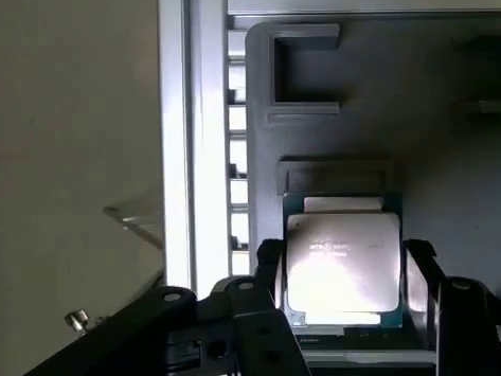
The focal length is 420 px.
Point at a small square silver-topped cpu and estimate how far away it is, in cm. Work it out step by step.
Pixel: (342, 263)
Opposite edges: (343, 214), (343, 318)
Size in the image = 318 - 214 = 104 px
True size ≈ 3.4 cm
Depth = focal length × true size / size in the image = 420 × 3.4 / 104 = 13.7 cm
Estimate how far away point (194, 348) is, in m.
0.097
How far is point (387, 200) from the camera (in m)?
0.150
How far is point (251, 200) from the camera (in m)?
0.217
